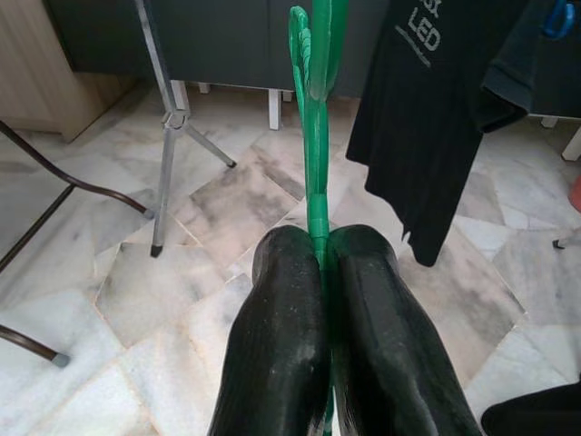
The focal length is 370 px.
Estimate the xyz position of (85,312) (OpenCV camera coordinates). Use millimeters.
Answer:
(-519, 240, 917)

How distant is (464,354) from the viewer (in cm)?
85.0

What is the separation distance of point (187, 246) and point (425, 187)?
677mm

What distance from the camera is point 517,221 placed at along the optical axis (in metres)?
1.153

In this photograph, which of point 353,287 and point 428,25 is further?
point 428,25

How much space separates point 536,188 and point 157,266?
4.149ft

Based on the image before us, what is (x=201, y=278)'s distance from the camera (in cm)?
99.1

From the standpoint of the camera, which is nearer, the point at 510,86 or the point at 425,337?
the point at 425,337

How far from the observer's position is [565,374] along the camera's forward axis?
0.824 metres

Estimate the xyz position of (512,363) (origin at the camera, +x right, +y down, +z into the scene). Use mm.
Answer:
(502, 337, 839)

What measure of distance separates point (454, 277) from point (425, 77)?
1.899 feet

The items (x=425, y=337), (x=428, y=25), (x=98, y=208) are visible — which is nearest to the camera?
(x=425, y=337)

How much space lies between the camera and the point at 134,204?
1.107 meters

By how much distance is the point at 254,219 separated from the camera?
1.149 m

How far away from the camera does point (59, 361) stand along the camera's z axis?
816mm

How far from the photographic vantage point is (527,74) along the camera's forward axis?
17.54 inches

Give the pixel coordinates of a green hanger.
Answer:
(314, 135)

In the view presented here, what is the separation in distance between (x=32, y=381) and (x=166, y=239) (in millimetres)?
455
